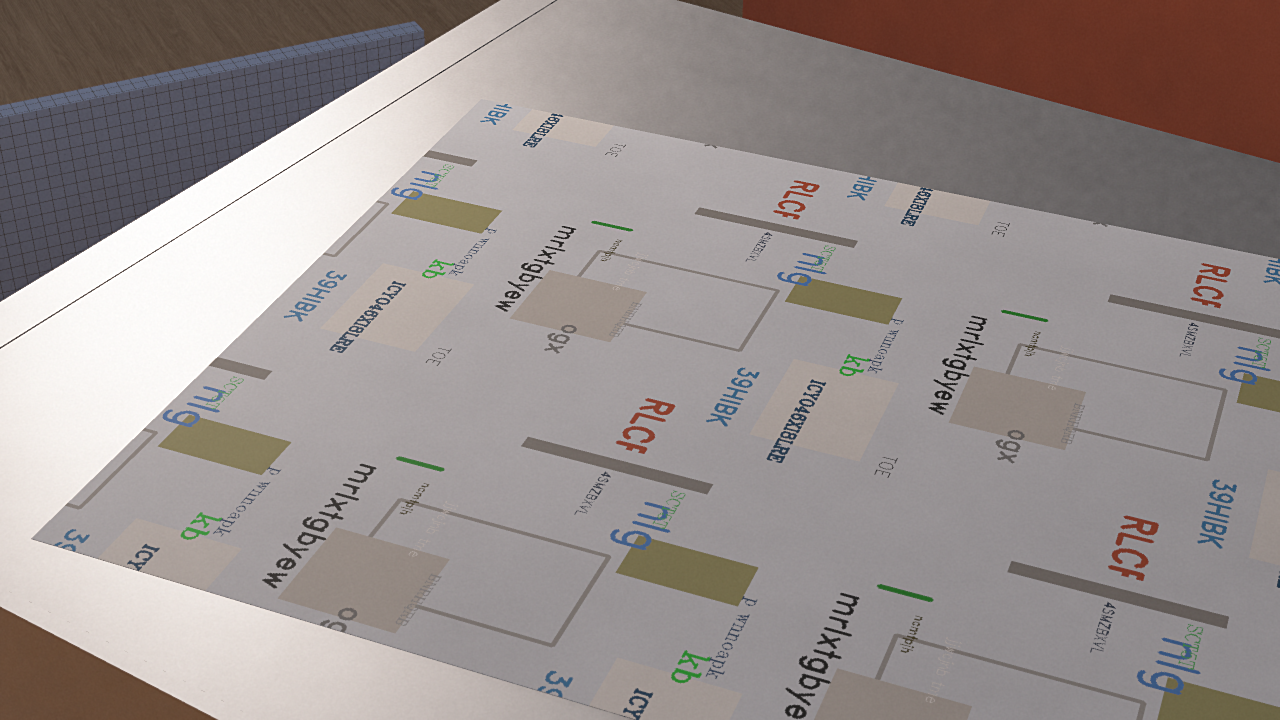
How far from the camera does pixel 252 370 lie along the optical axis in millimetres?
441

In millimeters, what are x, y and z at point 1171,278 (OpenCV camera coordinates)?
(131, -20, 477)

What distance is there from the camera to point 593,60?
573 mm

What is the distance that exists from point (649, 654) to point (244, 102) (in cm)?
121.8

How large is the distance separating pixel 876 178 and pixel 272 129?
3.580ft

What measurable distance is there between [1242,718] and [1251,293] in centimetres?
14.9

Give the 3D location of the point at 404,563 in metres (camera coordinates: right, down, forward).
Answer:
(-0.047, 0.041, 0.386)

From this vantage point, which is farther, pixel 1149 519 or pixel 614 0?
pixel 614 0

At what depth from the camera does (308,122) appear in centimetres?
53.8

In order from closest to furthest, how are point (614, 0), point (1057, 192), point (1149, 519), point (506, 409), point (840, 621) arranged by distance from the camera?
point (840, 621)
point (1149, 519)
point (506, 409)
point (1057, 192)
point (614, 0)

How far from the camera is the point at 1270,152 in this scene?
0.976 m

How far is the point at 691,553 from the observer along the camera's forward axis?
39.0cm

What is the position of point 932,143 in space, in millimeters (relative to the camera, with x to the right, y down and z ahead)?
(81, -60, 533)

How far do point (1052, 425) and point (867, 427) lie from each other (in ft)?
0.135

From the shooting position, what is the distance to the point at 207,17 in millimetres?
3621

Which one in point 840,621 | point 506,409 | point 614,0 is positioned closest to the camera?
point 840,621

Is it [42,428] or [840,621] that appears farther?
[42,428]

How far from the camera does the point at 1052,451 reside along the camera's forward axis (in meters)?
0.419

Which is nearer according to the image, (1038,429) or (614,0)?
(1038,429)

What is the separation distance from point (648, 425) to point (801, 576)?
0.058 meters

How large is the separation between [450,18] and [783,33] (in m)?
3.113

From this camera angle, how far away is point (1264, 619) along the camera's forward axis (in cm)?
37.6

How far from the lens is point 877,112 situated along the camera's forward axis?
0.548 meters
